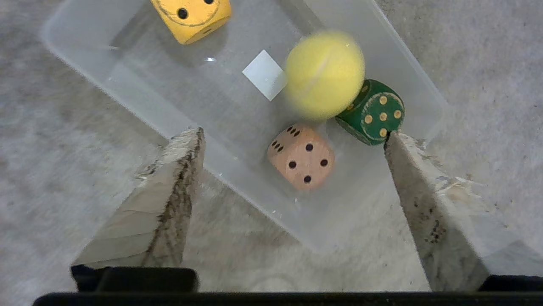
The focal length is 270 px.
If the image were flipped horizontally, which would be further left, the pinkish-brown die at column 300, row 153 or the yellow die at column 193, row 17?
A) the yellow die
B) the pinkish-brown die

B)

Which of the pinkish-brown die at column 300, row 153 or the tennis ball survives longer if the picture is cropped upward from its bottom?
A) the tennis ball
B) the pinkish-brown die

A)

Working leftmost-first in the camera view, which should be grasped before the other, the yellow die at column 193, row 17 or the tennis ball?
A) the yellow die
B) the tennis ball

A)

